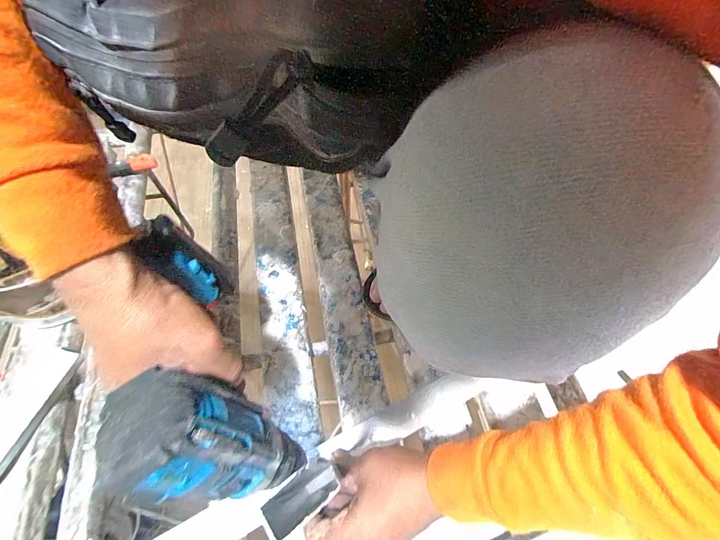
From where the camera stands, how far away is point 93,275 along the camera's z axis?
0.609 ft

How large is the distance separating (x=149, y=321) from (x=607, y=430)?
28.8 cm

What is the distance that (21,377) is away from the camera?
1.427 ft

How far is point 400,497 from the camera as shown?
282 millimetres

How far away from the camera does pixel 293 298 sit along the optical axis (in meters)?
0.49

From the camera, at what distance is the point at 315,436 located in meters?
0.40

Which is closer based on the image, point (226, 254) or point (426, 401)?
point (426, 401)

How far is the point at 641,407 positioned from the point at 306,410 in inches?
13.36

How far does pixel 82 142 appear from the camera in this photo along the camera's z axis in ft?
0.63

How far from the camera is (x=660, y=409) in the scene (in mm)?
186

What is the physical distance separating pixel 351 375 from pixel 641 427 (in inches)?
12.22

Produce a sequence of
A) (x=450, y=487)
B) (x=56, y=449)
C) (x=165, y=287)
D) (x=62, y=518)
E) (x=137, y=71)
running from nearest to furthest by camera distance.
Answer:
(x=137, y=71) → (x=165, y=287) → (x=450, y=487) → (x=62, y=518) → (x=56, y=449)

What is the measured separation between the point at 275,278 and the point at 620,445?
0.44 m

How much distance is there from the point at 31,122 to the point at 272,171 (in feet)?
1.52

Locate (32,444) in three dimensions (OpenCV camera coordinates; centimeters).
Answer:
(-39.5, 21.0, 39.8)

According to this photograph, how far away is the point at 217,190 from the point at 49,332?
32.1 centimetres

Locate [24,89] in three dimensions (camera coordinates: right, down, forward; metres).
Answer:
(-0.171, -0.092, 0.168)

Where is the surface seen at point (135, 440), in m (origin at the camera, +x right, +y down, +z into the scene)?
(-0.108, 0.082, 0.158)

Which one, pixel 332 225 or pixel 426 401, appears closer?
pixel 426 401

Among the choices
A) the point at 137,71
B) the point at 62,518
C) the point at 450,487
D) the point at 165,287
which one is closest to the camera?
the point at 137,71

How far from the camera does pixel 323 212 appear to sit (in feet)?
1.89

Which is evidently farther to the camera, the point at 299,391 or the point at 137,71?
the point at 299,391

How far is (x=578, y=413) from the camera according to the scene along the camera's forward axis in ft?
0.75
